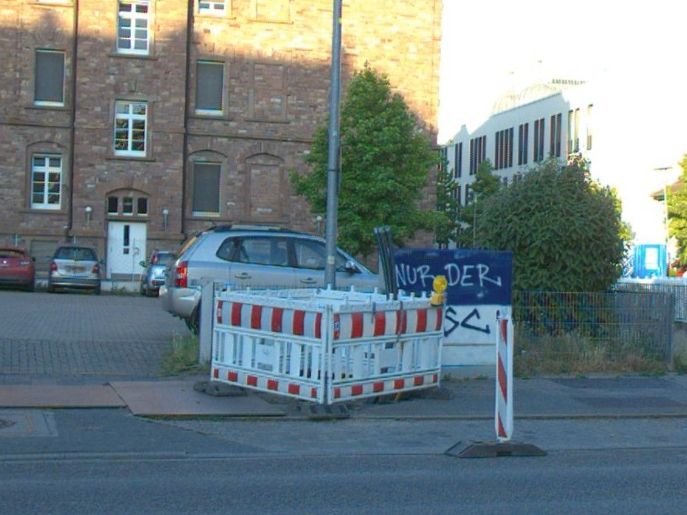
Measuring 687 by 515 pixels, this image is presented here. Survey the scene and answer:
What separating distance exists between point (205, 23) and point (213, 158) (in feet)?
16.6

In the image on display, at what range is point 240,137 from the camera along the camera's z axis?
5425 cm

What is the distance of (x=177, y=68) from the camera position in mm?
53208

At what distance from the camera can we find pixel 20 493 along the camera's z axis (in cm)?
901

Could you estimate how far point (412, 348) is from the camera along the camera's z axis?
1515 centimetres

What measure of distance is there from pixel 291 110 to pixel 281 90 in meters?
0.89

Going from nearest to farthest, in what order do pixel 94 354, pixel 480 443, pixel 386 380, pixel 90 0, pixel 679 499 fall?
pixel 679 499 → pixel 480 443 → pixel 386 380 → pixel 94 354 → pixel 90 0

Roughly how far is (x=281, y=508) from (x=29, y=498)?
1634 millimetres

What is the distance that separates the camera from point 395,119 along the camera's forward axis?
4748cm

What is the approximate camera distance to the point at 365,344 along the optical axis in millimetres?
14455

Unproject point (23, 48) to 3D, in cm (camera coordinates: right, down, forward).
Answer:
(-1211, -761, 5270)

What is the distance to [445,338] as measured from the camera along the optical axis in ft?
51.5

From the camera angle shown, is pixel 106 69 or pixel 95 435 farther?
pixel 106 69

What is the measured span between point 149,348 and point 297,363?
500 centimetres

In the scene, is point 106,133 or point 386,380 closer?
point 386,380

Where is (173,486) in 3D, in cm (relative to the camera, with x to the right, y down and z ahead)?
(-114, 148, 931)

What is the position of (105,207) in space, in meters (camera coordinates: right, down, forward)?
(-9.03, -1.84, 52.72)

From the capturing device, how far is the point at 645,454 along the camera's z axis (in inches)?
447

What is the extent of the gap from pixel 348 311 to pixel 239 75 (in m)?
40.8

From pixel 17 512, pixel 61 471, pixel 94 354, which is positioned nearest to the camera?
pixel 17 512

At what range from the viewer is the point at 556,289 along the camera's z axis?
20.3 meters

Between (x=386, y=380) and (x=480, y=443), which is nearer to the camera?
(x=480, y=443)

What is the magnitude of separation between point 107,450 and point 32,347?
7.67 metres
